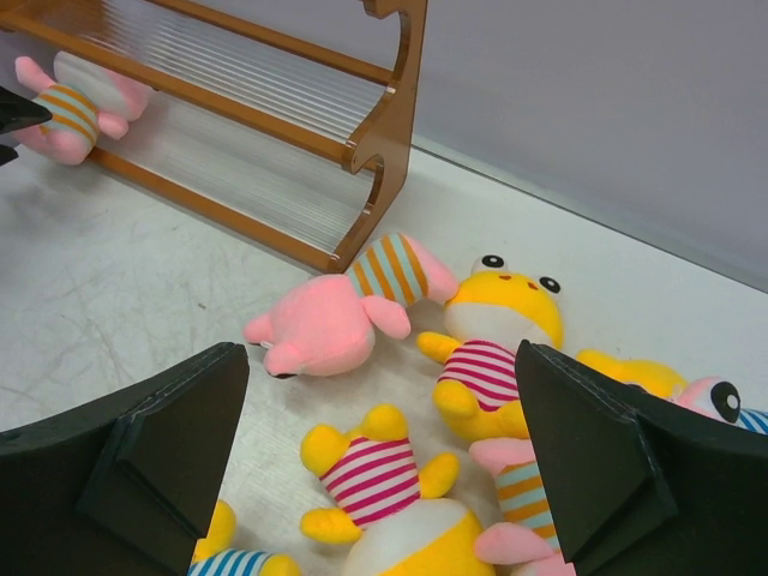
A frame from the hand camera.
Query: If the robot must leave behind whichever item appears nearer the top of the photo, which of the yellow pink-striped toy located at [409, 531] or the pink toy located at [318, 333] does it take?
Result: the yellow pink-striped toy
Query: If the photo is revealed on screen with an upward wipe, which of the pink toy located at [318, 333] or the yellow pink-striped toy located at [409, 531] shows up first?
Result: the yellow pink-striped toy
